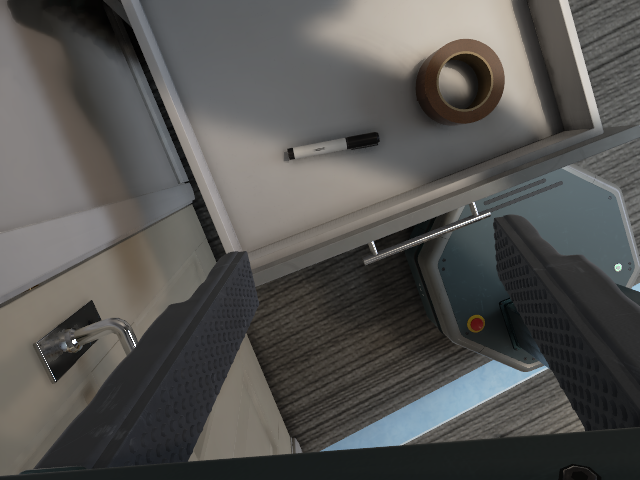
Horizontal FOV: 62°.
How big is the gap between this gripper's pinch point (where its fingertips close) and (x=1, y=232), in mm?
397

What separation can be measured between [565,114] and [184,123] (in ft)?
1.83

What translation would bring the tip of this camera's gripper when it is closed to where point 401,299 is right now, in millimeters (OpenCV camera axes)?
(230, 173, 1421)

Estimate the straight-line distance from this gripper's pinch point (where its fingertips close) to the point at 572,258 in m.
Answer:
0.08

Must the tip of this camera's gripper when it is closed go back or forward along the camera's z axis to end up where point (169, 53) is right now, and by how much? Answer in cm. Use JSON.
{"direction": "forward", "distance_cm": 54.2}

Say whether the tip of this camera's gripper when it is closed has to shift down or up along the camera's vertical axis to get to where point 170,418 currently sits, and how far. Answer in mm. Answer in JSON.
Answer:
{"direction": "down", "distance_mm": 34}

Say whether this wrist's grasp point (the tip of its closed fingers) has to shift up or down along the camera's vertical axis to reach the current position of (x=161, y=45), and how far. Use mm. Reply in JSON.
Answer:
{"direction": "up", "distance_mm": 282}

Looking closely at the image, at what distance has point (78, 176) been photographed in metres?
0.73

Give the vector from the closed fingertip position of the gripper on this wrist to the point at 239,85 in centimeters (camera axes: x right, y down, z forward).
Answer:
(-13.5, -23.1, 55.7)

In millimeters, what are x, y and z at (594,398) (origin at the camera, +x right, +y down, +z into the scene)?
(56, 32, 109)

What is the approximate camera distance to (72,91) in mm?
847

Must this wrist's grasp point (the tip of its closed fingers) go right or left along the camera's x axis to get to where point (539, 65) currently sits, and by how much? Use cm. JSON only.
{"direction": "right", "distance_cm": 31.0}

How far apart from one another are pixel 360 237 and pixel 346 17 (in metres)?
0.32

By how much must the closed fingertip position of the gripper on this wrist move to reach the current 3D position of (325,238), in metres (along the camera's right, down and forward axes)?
(-0.012, -0.011, 0.523)

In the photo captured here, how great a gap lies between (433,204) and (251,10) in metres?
0.37

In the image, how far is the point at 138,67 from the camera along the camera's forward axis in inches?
55.77

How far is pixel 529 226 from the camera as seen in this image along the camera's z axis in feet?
0.59

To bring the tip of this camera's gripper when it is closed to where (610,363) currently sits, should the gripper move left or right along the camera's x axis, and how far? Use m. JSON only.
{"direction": "right", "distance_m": 0.037}

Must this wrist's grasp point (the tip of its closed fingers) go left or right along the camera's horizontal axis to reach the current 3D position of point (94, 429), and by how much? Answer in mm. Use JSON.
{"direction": "left", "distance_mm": 66}

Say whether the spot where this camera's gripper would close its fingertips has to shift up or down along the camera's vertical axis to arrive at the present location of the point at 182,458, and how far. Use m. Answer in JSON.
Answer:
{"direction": "down", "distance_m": 0.044}
